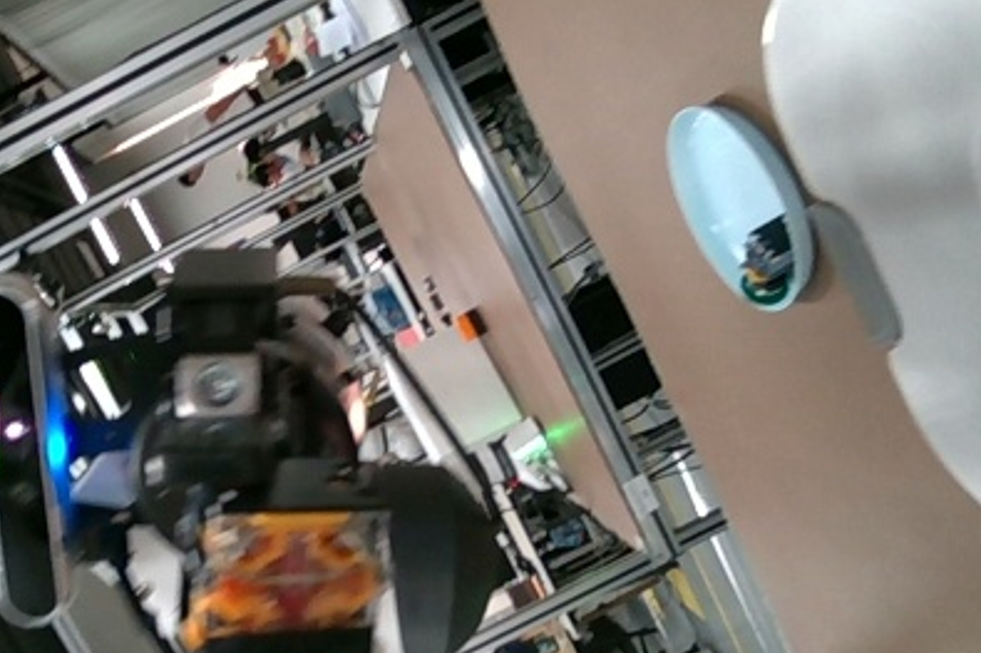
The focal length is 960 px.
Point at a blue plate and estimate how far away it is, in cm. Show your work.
Pixel: (731, 177)
Opposite edges: (693, 107), (791, 302)
Size in pixels = √((791 - 693)² + (302 - 107)²) = 218 px
Physical size ≈ 17.4 cm
Depth = focal length · physical size / size in pixels = 960 · 17.4 / 218 = 76.6 cm
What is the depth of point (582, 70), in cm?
99.9
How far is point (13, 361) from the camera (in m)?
0.301
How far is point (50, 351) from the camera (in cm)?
29.9
